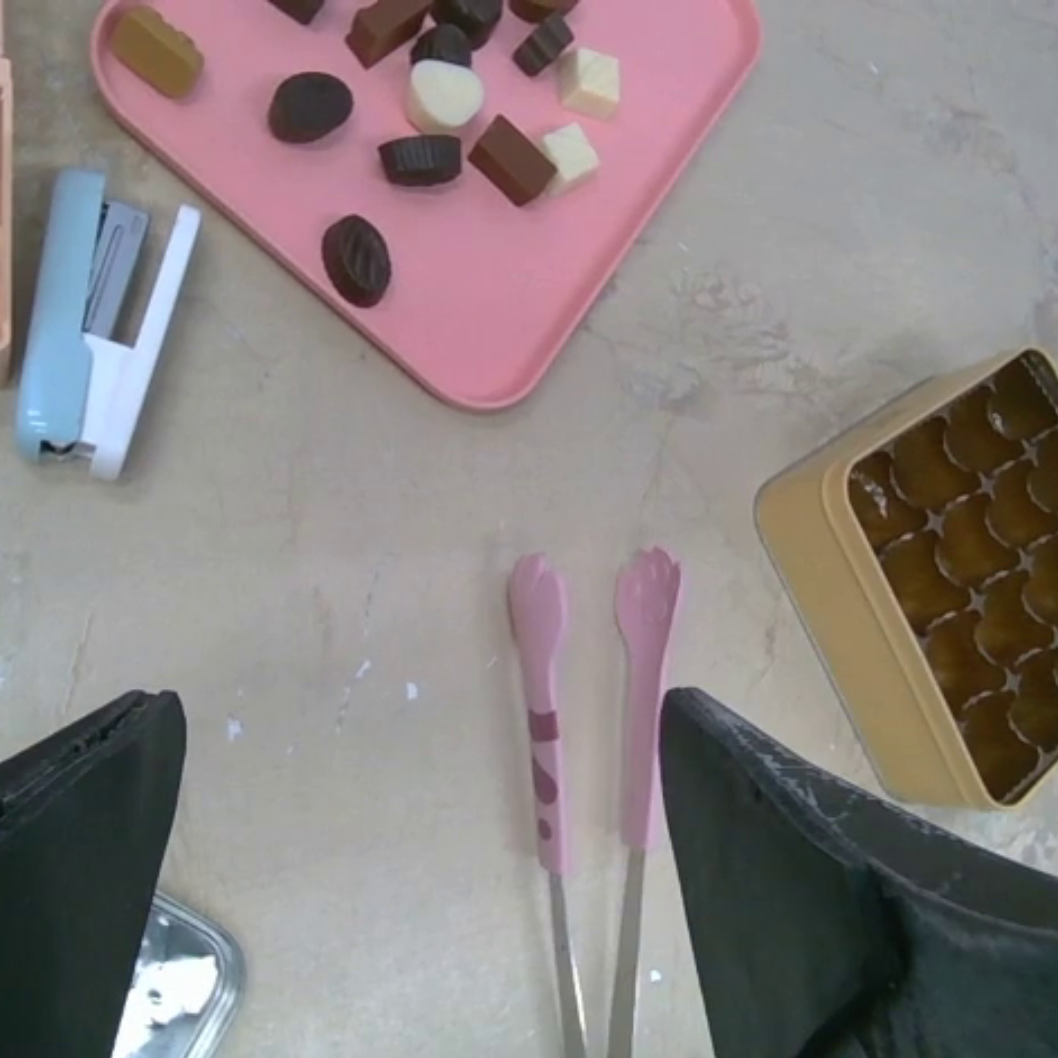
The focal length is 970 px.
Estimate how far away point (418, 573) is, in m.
0.392
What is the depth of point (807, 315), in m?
0.511
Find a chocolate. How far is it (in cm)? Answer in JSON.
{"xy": [311, 102], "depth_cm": 38.3}
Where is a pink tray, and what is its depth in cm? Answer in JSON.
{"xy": [504, 268], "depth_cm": 43.0}
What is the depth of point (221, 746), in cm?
34.9
